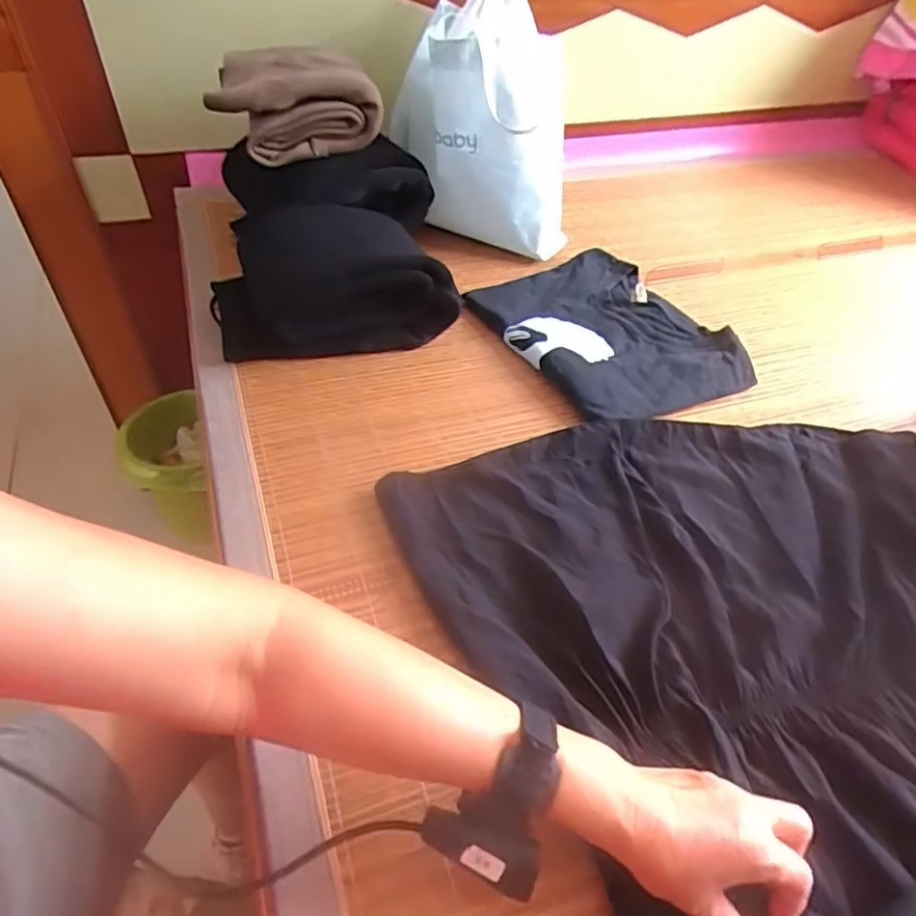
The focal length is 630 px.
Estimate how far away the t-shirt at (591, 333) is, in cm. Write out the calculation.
Edge pixels: (463, 296), (756, 381)
Physical size ≈ 39.1 cm
Apparent size = √((756 - 463)² + (381 - 296)²) = 305 px
Distance = focal length × physical size / apparent size = 630 × 39.1 / 305 = 80.8 cm
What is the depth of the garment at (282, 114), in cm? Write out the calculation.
Edge pixels: (205, 107), (383, 107)
Physical size ≈ 22.2 cm
Apparent size = 383 - 205 = 178 px
Distance = focal length × physical size / apparent size = 630 × 22.2 / 178 = 78.6 cm
